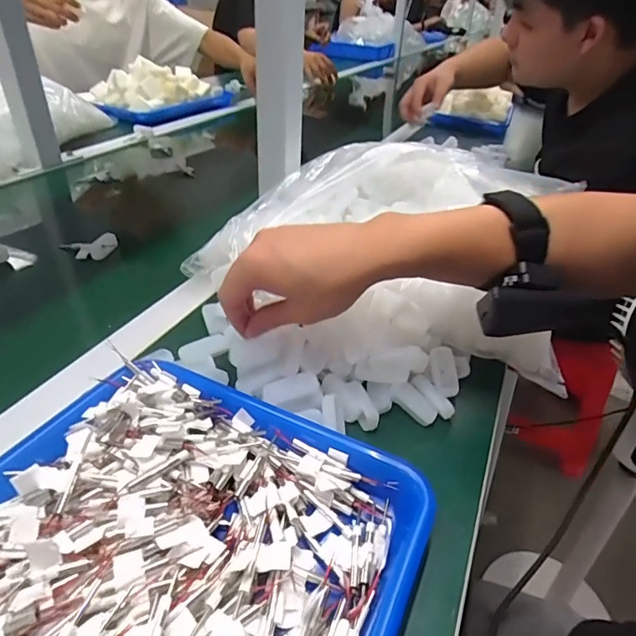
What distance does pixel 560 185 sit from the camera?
2.090ft

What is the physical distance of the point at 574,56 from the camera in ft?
2.245

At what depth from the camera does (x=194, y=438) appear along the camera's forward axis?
306 millimetres

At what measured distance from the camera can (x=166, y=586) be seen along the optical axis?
0.776 ft

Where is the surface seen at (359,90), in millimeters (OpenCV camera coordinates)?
(183, -987, 2049)

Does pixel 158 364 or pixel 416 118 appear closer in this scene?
pixel 158 364

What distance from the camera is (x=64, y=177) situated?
0.782m

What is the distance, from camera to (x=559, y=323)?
0.337 m

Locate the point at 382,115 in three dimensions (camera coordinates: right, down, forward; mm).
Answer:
(303, -949, 2205)

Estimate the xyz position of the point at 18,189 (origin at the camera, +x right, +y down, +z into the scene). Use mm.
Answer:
(-454, -194, 733)

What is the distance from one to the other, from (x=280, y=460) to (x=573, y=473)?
1.085 metres

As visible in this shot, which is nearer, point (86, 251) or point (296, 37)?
point (296, 37)

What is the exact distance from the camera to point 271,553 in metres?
0.261

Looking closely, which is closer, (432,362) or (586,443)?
(432,362)

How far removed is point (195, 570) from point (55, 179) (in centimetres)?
71.8

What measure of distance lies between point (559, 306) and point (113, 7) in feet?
4.197

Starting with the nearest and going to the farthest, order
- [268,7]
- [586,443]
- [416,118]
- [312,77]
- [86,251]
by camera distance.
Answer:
[268,7], [86,251], [416,118], [586,443], [312,77]

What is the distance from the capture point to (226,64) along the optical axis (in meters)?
1.175

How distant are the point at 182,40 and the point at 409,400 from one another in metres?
1.237

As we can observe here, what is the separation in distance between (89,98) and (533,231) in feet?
3.408

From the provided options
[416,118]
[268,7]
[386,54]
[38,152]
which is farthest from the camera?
[386,54]

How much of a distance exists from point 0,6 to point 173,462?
2.226ft

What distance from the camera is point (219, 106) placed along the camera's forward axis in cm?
109.8
